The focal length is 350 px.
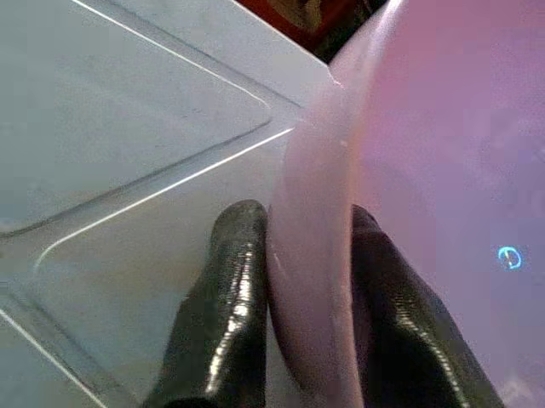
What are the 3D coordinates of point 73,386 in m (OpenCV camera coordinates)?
(-0.041, 0.039, 0.072)

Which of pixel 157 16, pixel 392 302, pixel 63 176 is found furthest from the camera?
pixel 157 16

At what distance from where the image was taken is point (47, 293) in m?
0.073

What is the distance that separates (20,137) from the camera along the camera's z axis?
0.078 metres

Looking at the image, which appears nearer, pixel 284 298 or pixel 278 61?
pixel 284 298

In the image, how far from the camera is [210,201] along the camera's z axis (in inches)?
3.76

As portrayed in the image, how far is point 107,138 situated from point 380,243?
0.070 meters

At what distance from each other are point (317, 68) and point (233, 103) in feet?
0.135

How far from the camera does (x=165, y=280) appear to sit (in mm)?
85

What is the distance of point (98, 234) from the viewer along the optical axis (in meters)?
0.082

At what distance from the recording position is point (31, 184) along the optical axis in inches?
3.03

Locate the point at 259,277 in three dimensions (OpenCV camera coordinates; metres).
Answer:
(-0.002, 0.015, 0.067)

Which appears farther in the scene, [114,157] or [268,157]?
[268,157]

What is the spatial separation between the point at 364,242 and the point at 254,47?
0.273ft

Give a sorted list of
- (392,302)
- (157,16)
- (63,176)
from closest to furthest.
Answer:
(392,302) < (63,176) < (157,16)

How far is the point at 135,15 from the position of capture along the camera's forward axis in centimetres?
10.0

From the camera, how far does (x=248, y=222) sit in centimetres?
8.7

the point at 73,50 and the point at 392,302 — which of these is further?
the point at 73,50

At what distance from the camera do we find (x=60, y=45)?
87mm

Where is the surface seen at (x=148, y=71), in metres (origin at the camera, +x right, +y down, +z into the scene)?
(-0.035, -0.036, 0.098)

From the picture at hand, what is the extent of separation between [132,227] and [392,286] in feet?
0.202

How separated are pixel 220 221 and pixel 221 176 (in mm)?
15
